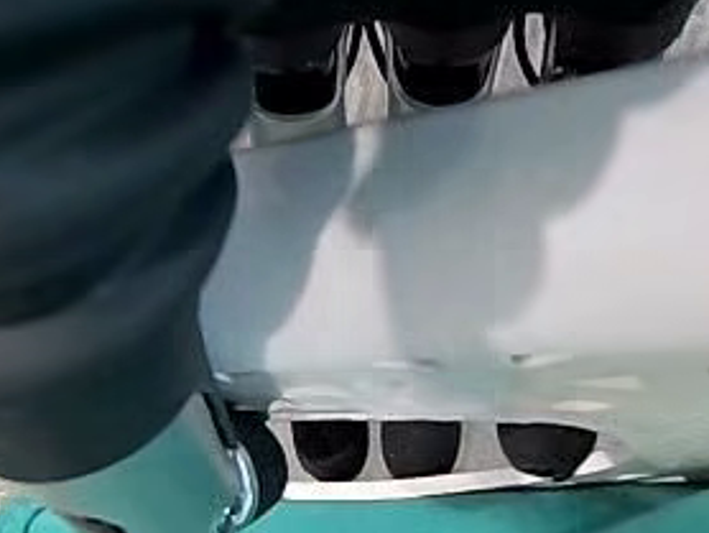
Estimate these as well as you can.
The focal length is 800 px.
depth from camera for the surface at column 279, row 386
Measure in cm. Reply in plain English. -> Maybe 8.9 cm.
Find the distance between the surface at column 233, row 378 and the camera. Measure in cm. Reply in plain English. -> It's 8.6 cm away.
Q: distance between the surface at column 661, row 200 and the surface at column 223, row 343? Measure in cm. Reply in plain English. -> roughly 4.4 cm
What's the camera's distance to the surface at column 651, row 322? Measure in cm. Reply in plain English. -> 7.0 cm.
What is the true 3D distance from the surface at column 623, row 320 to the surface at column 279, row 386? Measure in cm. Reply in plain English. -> 3.8 cm
